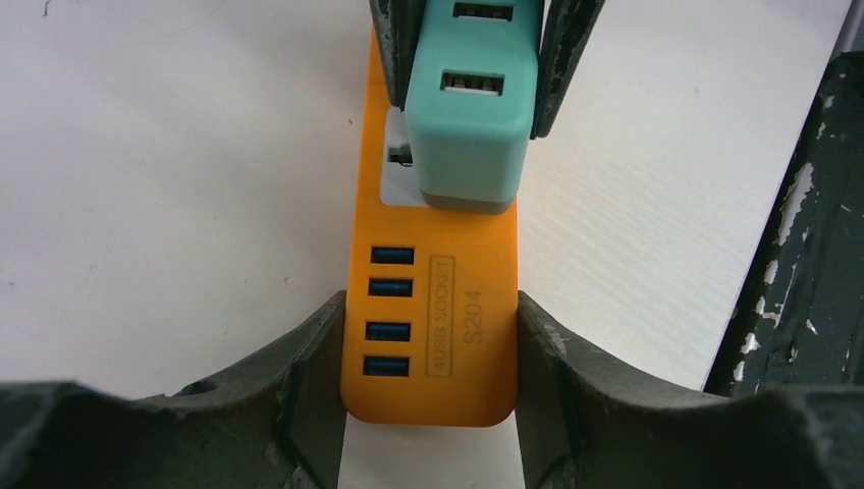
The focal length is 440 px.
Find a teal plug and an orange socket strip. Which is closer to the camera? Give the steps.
Teal plug: at (472, 87), depth ≈ 9.0 cm
Orange socket strip: at (427, 376), depth ≈ 12.0 cm
Comparison: 9.0 < 12.0
Closer: teal plug
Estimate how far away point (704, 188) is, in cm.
19.1
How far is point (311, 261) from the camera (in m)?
0.16
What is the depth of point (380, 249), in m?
0.13
